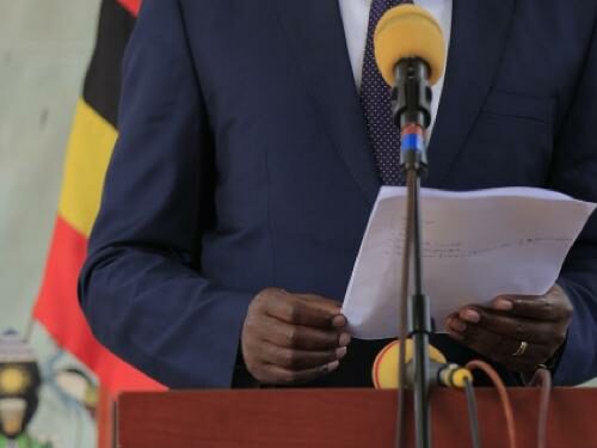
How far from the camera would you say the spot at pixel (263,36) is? It's about 6.8 feet away.
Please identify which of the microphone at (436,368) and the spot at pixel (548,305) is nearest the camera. The microphone at (436,368) is nearer.
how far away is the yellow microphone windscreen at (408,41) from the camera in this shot I'd say 5.0 feet.
